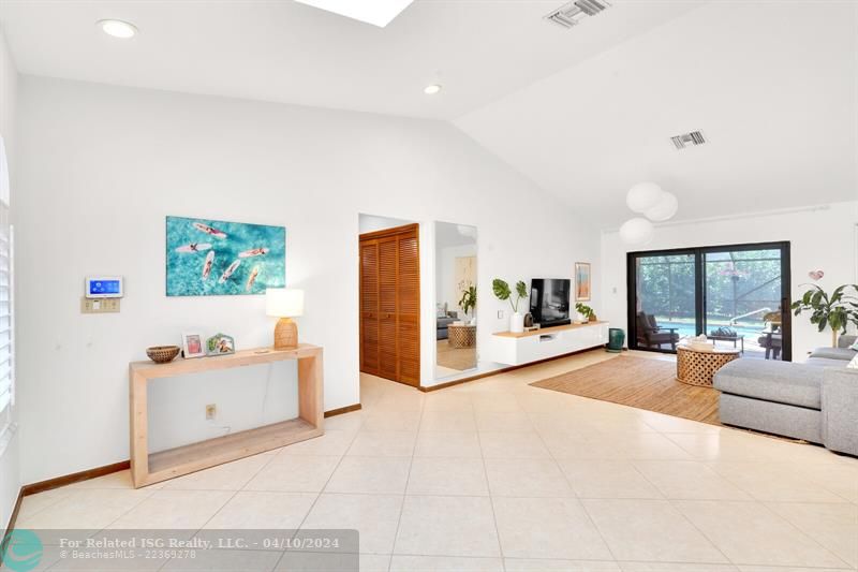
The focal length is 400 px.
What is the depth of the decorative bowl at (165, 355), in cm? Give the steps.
Edge pixels: (146, 355), (180, 352)
True size ≈ 24.1 cm
Apparent size = sqrt((180 - 146)^2 + (355 - 352)^2) = 34 px
Depth = focal length * true size / apparent size = 400 * 24.1 / 34 = 283.5 cm
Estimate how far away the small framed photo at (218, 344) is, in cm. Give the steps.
Edge pixels: (205, 344), (234, 344)
True size ≈ 22.9 cm
Apparent size = 234 - 205 = 29 px
Depth = focal length * true size / apparent size = 400 * 22.9 / 29 = 315.9 cm
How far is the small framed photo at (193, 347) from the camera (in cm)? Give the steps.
Edge pixels: (193, 332), (193, 358)
True size ≈ 19.5 cm
Apparent size = 358 - 332 = 26 px
Depth = focal length * true size / apparent size = 400 * 19.5 / 26 = 300.0 cm
